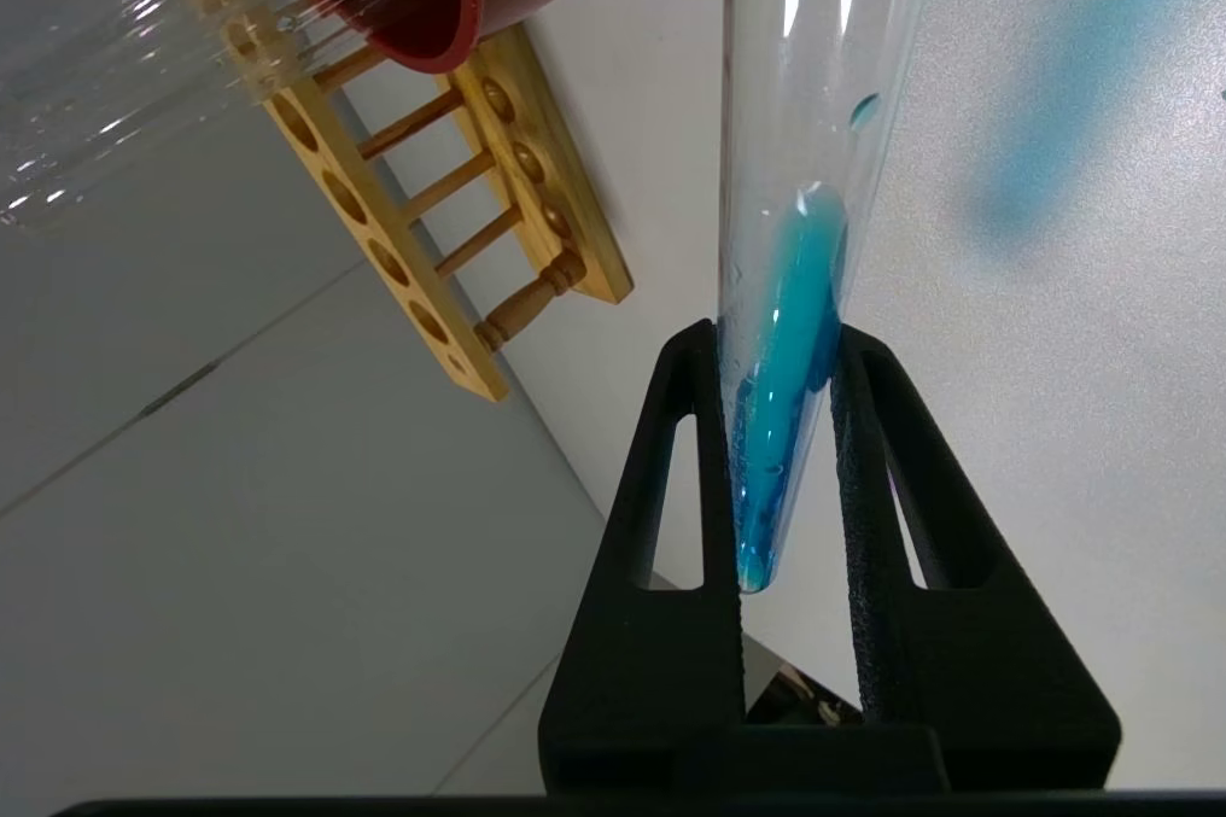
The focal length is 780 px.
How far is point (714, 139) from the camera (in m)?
0.26
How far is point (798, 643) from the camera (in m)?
0.58
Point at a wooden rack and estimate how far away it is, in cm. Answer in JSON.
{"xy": [492, 94], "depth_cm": 31.7}
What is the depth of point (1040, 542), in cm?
29.0
